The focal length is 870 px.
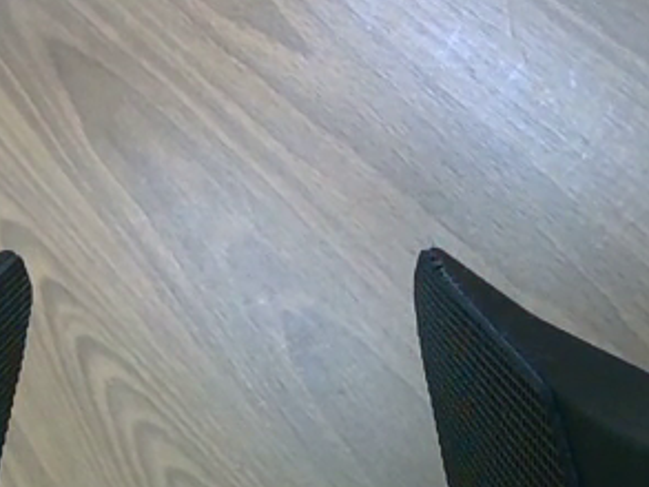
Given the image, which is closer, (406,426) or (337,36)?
(406,426)

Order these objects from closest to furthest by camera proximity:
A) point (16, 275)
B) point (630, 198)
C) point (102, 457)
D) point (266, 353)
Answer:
point (16, 275) → point (630, 198) → point (266, 353) → point (102, 457)

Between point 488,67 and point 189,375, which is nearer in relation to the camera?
point 488,67

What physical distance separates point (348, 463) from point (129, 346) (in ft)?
0.301

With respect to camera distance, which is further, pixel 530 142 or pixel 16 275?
pixel 530 142

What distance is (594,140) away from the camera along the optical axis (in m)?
0.252

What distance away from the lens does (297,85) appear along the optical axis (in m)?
0.295

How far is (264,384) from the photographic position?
0.288m

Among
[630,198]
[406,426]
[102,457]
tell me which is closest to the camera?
[630,198]

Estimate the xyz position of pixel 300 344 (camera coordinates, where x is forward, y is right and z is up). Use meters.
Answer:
(0.284, -0.008, -0.032)

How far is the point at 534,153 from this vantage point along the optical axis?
0.259 m

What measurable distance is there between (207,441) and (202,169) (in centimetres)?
9.3

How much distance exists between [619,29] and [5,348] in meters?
0.194

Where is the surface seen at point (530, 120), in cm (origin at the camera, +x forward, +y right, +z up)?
(26.0, 6.0, 3.7)

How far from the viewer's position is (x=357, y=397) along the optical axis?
27.4 centimetres

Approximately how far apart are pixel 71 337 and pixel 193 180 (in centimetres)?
7.7

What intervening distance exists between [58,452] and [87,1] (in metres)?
0.177

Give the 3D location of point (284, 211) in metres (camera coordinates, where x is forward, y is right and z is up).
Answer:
(0.292, -0.014, 0.011)

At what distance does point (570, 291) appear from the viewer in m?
0.251

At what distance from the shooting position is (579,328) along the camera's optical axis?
0.249 meters

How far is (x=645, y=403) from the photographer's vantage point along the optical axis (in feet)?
0.285

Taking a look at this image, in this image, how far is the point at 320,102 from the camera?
0.291 m
